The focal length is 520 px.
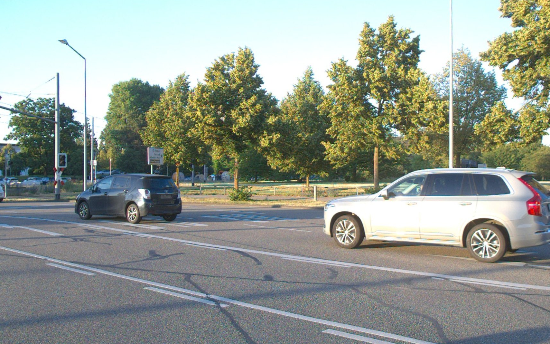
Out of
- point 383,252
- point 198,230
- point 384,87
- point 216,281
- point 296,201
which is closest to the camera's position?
point 216,281

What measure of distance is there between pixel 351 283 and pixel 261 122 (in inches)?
1014

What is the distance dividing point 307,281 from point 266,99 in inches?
1047

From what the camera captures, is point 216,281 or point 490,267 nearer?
point 216,281

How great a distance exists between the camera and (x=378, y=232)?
1118 cm

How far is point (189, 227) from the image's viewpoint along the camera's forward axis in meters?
16.2

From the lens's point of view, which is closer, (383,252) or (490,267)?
(490,267)

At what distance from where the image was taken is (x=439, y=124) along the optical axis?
2482cm

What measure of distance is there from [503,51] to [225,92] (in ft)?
55.1

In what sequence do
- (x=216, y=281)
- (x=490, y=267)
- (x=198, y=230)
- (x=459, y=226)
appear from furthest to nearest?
(x=198, y=230) > (x=459, y=226) > (x=490, y=267) > (x=216, y=281)

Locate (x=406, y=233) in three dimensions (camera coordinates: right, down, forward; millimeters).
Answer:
(2752, 1227, 10824)

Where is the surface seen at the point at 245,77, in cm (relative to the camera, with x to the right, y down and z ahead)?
(-189, -563, 3257)

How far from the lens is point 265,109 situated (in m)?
33.5

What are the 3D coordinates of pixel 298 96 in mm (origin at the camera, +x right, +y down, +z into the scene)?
(1760, -5487, 39713)

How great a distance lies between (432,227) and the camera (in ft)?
34.5

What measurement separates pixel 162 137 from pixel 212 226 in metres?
32.2

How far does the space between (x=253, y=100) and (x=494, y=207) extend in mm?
23366

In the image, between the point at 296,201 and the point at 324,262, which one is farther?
the point at 296,201

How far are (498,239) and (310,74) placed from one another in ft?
104

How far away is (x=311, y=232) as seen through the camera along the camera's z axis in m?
15.0

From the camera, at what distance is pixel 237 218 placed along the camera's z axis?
65.6ft

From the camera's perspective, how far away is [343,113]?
87.6ft

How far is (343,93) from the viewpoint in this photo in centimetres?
2475
